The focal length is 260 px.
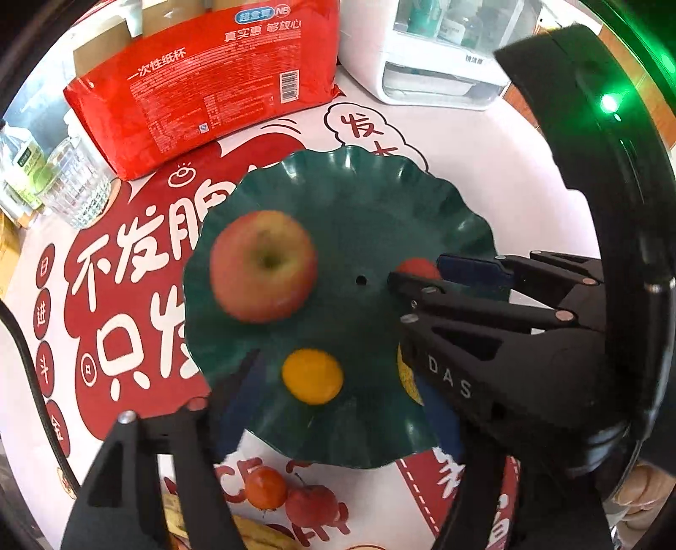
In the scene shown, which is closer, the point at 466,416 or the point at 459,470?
the point at 466,416

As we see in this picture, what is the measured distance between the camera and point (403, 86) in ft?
0.84

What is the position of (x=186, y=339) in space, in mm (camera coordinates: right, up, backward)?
(-94, -33, -141)

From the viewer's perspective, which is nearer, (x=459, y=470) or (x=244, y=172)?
(x=459, y=470)

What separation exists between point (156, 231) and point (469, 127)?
16.19 inches

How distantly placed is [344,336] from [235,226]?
97mm

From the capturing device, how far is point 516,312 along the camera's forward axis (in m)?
0.07

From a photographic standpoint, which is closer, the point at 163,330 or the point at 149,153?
the point at 163,330

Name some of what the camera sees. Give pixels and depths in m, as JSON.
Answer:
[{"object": "small orange fruit", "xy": [312, 375], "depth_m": 0.141}, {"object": "green plate", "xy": [372, 190], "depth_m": 0.205}]

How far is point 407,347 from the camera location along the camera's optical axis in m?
0.08

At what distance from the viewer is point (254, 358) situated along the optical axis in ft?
0.33

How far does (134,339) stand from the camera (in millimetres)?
160

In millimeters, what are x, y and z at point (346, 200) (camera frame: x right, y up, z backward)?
(8, 70, -203)

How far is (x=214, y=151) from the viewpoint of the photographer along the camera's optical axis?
0.756ft

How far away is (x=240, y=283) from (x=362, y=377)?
0.314 ft

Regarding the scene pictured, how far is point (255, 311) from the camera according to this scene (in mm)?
137

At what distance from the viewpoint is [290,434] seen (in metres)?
0.13

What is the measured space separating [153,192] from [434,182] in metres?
0.28
